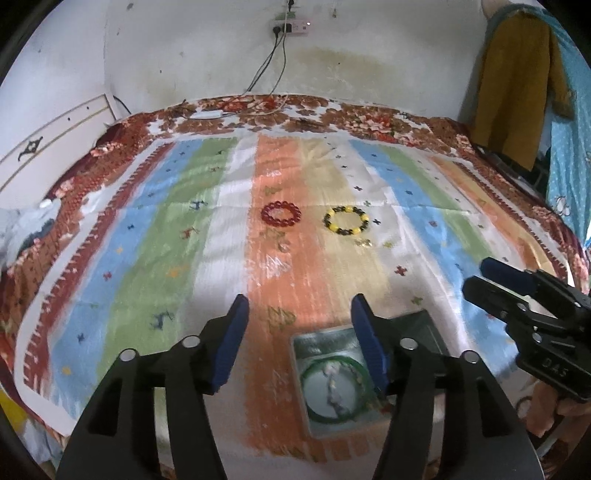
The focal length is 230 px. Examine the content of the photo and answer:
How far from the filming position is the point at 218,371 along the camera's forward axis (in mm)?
67

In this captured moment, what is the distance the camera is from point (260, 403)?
178mm

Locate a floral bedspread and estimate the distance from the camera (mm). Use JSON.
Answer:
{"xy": [354, 118], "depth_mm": 879}

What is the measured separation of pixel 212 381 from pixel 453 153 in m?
1.217

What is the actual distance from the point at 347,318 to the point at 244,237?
19.6 centimetres

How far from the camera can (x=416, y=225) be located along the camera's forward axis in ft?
1.355

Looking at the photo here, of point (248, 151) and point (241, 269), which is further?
point (248, 151)

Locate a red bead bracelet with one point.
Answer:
[281,213]

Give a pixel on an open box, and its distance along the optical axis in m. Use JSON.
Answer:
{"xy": [332, 332], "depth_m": 0.183}

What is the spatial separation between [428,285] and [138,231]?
493 mm

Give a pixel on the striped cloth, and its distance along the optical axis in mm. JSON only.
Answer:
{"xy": [229, 221], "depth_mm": 372}

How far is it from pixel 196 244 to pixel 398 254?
12.76 inches

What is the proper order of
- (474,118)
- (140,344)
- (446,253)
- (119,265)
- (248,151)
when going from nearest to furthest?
(140,344), (119,265), (446,253), (248,151), (474,118)

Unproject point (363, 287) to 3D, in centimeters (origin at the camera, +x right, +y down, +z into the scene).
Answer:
(8.7, 6.0, 29.8)

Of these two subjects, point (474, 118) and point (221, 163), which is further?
point (474, 118)

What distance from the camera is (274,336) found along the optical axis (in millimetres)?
236

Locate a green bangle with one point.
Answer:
[307, 373]

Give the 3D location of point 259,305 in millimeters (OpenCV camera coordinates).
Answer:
(-49, 74, 264)

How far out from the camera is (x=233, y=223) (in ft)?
1.214

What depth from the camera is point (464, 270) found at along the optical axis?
336mm

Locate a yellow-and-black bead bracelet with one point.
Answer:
[346,220]

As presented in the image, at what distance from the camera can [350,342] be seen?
209 mm

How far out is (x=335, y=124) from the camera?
83.2 centimetres
